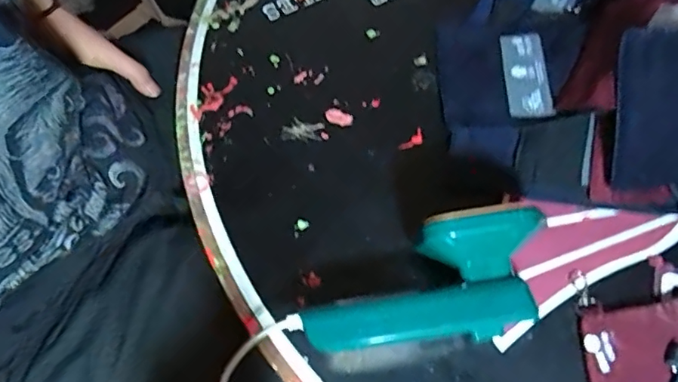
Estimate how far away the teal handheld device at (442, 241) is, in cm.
37.0
